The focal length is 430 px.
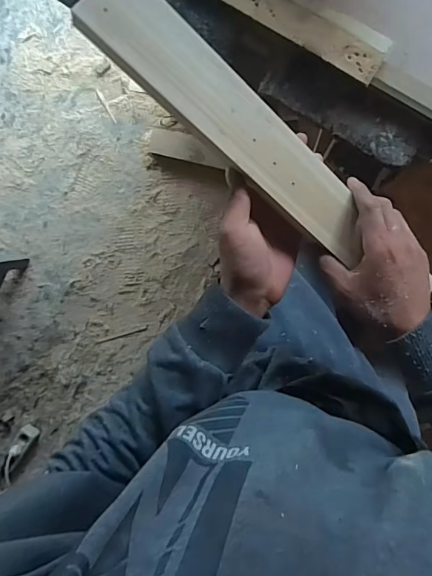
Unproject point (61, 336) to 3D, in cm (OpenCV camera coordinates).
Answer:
(-55.5, 15.7, 176.5)

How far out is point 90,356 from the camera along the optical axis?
1.719 metres

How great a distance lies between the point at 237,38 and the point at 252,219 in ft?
1.189

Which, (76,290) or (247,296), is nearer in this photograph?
(247,296)

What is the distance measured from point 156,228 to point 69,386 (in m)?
0.678

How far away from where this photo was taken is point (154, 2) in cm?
31.3

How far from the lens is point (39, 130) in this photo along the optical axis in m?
1.649

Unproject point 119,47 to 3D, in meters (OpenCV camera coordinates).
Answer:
(-0.073, -0.185, 0.316)

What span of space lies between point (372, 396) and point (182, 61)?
0.388 m

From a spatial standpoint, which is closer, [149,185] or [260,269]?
[260,269]

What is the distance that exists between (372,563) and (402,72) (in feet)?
1.793

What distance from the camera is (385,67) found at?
51.4 centimetres

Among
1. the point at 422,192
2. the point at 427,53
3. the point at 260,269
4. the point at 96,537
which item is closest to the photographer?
the point at 96,537

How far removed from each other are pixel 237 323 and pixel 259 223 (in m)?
0.095

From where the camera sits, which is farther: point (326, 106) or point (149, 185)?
point (149, 185)

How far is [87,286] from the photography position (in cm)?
167.2

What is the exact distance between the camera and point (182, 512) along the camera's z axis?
0.834 feet

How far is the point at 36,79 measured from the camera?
1.619 meters

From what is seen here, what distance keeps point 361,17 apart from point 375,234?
36.2 centimetres

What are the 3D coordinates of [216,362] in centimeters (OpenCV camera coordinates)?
(0.4, 6.1, 39.6)

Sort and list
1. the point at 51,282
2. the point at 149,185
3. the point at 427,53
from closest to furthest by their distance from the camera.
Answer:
the point at 427,53 → the point at 149,185 → the point at 51,282

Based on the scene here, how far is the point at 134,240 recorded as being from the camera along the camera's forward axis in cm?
158.8

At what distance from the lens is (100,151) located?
159.1 centimetres
